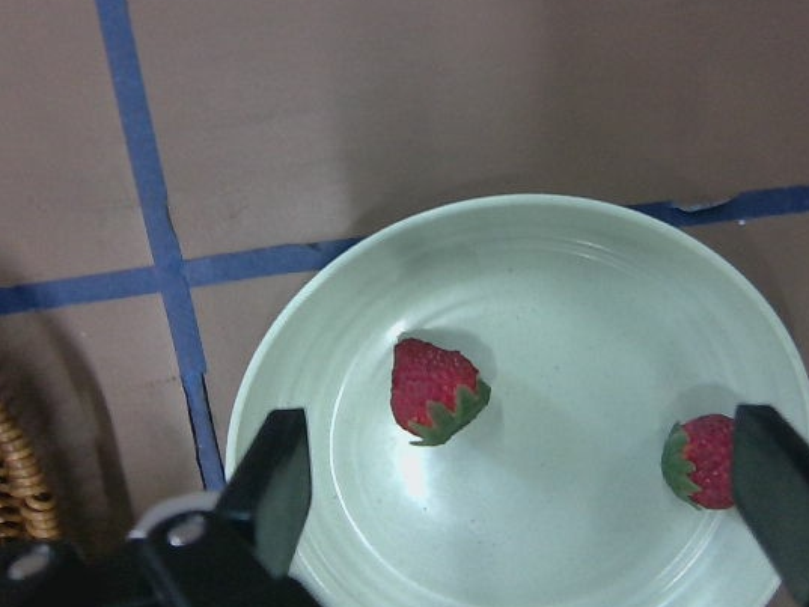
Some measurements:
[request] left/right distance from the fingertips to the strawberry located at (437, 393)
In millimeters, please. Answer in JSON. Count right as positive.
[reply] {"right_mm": -22}
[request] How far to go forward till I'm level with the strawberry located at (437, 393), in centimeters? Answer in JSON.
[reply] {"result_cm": 5.8}
